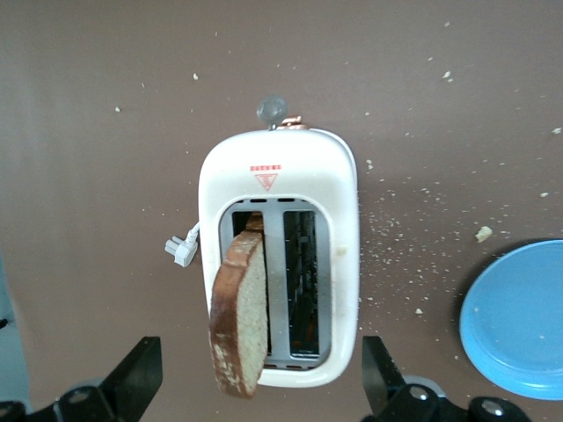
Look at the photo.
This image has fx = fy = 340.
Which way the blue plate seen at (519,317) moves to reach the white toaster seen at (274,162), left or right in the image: left.
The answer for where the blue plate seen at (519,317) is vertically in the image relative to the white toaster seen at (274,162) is down.
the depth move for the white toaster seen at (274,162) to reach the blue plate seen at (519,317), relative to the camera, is farther
